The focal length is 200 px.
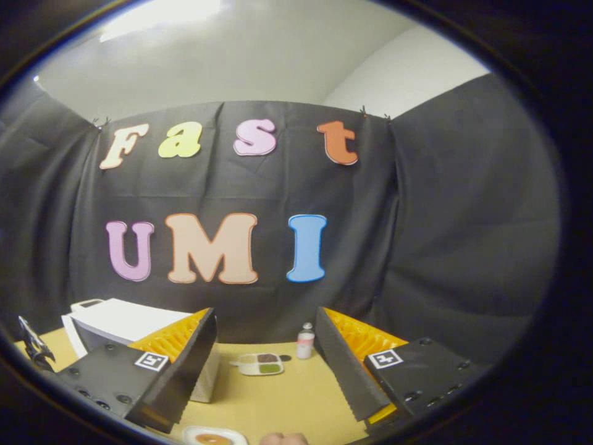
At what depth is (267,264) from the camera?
31.17 inches

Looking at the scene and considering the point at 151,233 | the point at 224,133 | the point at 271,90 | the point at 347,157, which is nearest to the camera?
the point at 151,233

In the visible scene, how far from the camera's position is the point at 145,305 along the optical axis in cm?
62.4

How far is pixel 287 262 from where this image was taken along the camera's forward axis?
81.7 cm

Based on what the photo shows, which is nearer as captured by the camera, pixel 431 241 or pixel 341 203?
pixel 431 241

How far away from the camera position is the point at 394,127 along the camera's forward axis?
3.077ft

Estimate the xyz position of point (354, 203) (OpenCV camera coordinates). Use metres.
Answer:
(0.279, -0.102, 0.918)

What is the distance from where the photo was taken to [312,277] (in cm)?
83.7

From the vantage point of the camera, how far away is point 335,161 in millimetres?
897

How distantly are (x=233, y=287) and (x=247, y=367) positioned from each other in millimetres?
386

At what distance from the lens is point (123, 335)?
27.1cm

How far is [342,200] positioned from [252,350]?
86.7 cm

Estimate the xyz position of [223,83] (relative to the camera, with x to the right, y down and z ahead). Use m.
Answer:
(-0.736, -1.803, 1.591)

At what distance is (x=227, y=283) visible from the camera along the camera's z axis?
29.15 inches

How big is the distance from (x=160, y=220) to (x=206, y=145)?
0.433 metres

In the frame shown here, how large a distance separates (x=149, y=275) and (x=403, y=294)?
113.7 centimetres

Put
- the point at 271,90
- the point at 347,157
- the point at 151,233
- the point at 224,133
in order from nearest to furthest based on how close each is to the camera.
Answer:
the point at 151,233
the point at 224,133
the point at 347,157
the point at 271,90

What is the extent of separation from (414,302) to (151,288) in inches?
45.41

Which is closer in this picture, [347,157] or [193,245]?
[193,245]

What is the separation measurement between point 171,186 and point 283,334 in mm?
915

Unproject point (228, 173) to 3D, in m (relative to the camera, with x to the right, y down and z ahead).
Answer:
(-0.285, -0.237, 0.781)

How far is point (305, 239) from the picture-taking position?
0.841 meters

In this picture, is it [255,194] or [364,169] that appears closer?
[255,194]
